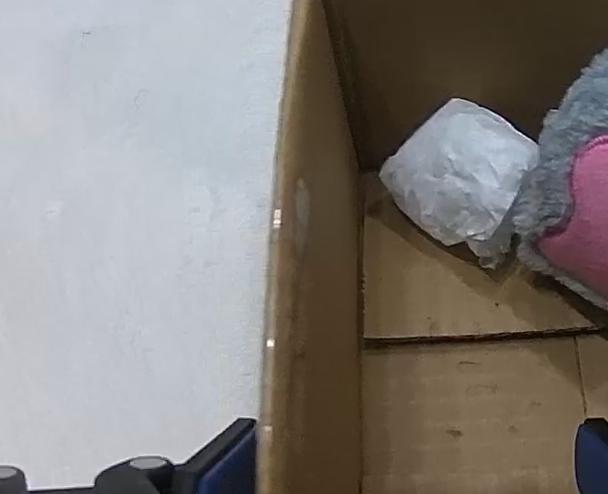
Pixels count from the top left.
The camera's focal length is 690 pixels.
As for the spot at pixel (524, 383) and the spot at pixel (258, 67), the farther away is the spot at pixel (258, 67).
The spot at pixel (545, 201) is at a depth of 0.175 metres.
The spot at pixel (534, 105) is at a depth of 0.211 metres.
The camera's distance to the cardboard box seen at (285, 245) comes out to 0.136 metres.
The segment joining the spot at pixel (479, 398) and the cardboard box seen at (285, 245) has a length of 0.102 metres.
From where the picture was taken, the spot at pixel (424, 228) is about 0.219 metres away.
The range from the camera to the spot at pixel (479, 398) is 0.205 metres.
